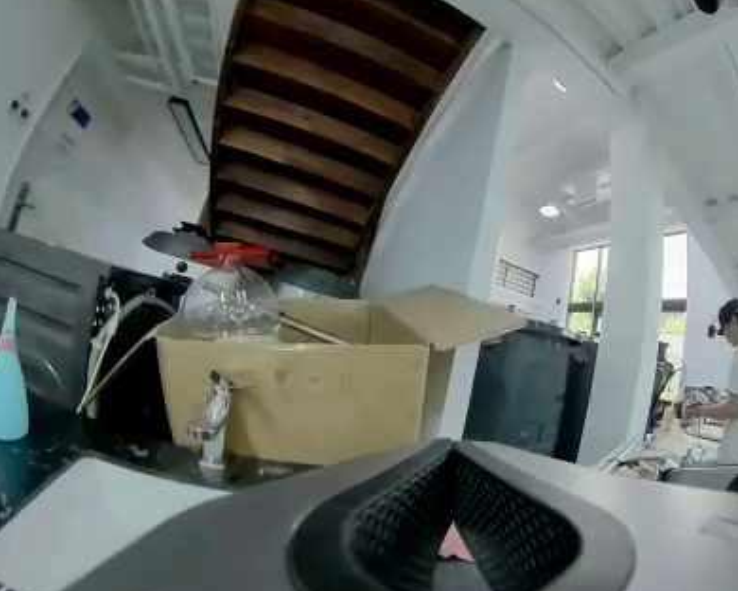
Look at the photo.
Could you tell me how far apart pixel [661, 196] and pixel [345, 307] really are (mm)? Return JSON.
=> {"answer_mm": 1757}
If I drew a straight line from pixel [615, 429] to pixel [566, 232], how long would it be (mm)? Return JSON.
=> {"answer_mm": 5937}
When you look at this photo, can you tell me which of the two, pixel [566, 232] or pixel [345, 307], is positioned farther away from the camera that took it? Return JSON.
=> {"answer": "pixel [566, 232]"}
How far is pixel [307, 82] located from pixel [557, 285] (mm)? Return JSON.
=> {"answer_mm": 6067}
